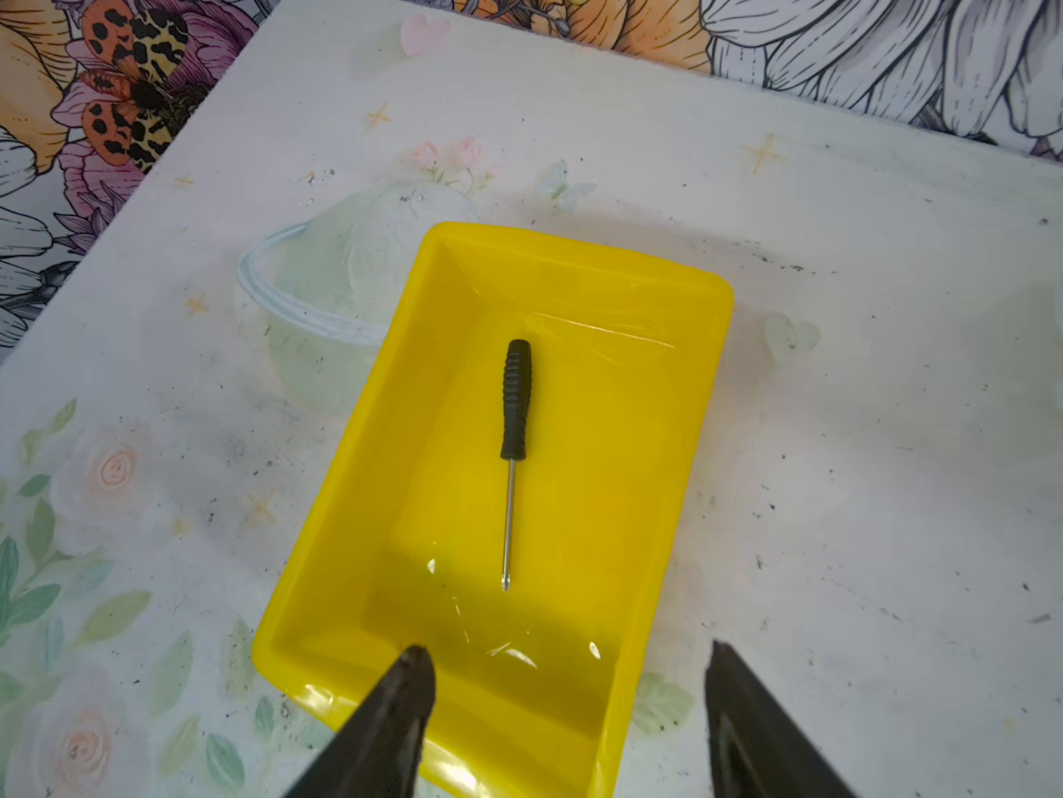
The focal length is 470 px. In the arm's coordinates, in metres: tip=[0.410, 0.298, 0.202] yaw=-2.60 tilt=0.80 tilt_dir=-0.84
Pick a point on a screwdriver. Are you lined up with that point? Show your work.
Screwdriver: at (521, 353)
Spot straight below the gripper: (624, 596)
Offset right in the picture ≈ -0.061 m
Offset up in the picture ≈ 0.138 m
Picture right, in the arm's axes = (cos(yaw), sin(yaw)) = (cos(-2.60), sin(-2.60)) = (-0.857, -0.516)
Picture up, in the arm's axes = (-sin(yaw), cos(yaw)) = (0.516, -0.857)
Move = offset right × picture right + offset up × picture up = -0.061 × (-0.857, -0.516) + 0.138 × (0.516, -0.857) = (0.123, -0.087) m
Target = tip + move = (0.410, 0.298) + (0.123, -0.087) = (0.533, 0.211) m
Distance to move = √(0.123² + (-0.087)²) = 0.151 m
Lined up (within 0.02 m)? 0.151 ≥ 0.02, so no
